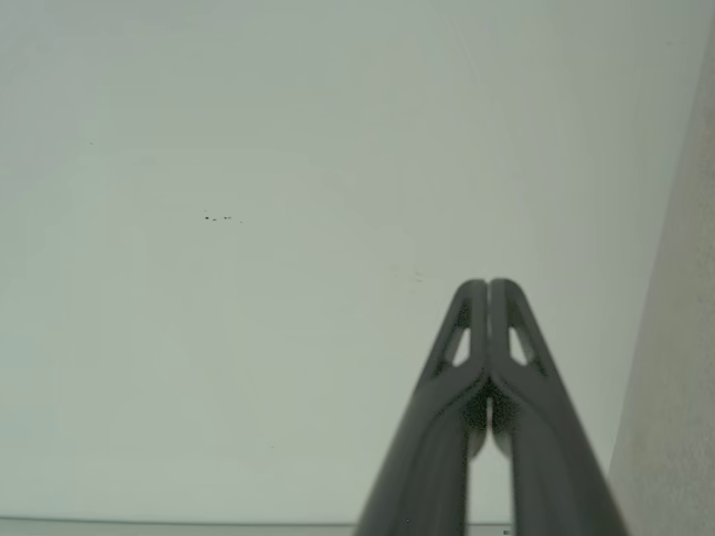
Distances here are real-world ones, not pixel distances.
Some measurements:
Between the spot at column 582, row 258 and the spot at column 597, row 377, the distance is 23.2 cm.
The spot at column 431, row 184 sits 65.4 cm from the camera.
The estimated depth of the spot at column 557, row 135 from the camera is 57.8 cm.
